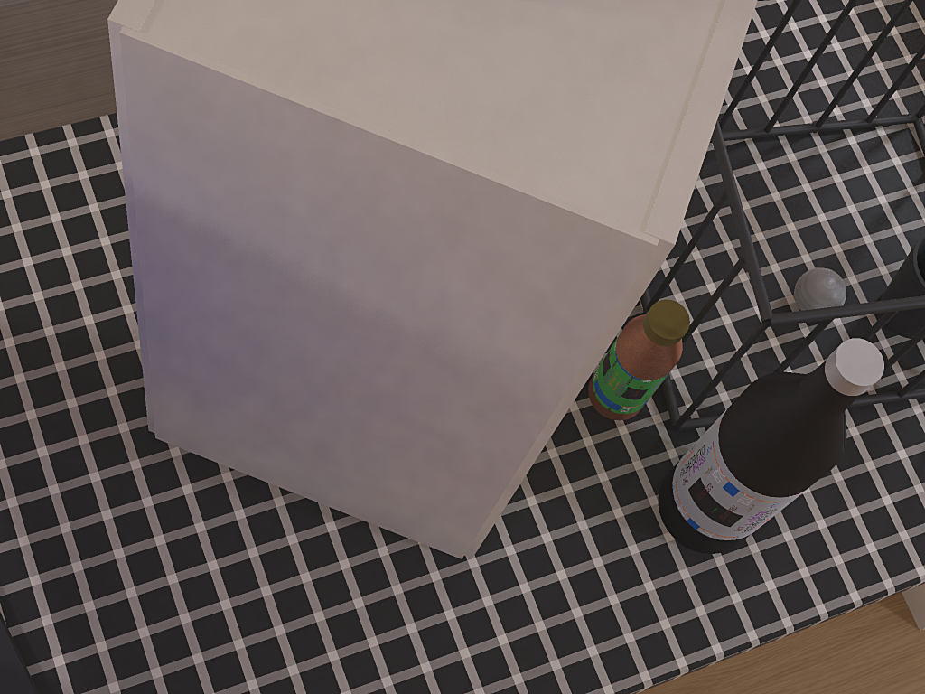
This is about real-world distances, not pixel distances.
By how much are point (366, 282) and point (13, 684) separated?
1.481 ft

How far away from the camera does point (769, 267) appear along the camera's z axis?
4.146 feet

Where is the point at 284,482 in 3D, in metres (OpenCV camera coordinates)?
(-0.129, 0.098, 1.114)

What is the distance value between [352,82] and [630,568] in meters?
0.59

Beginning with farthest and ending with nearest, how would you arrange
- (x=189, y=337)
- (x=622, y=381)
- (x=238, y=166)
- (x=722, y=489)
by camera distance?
(x=622, y=381), (x=722, y=489), (x=189, y=337), (x=238, y=166)

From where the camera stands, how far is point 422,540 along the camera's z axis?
1125mm

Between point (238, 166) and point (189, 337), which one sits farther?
point (189, 337)

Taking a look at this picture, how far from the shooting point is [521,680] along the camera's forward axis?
1.10m

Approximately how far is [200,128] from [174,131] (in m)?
0.02

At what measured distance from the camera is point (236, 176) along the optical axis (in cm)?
72.1

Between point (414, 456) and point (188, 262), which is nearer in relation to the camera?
point (188, 262)

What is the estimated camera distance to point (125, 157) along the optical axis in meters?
0.75

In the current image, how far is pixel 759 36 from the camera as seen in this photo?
1.35 meters

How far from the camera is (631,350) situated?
3.586 ft

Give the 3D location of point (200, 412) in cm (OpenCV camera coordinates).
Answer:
(-17.7, 4.4, 104.2)

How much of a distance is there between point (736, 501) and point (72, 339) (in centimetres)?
50.1

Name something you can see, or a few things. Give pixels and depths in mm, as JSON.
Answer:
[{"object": "bottle", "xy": [639, 361], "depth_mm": 1093}]

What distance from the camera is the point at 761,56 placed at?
3.873ft
